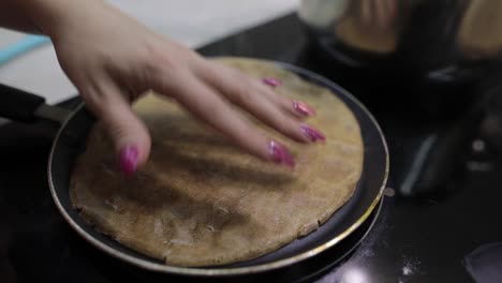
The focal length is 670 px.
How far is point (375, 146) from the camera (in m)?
0.50
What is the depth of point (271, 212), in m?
0.45
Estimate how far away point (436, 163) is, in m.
0.53
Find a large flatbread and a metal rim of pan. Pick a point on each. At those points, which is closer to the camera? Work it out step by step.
Large flatbread: at (220, 182), depth ~ 46.6 cm
Metal rim of pan: at (227, 270), depth ~ 40.1 cm
Compare the depths: 40.1 < 46.6
Closer to the camera: metal rim of pan
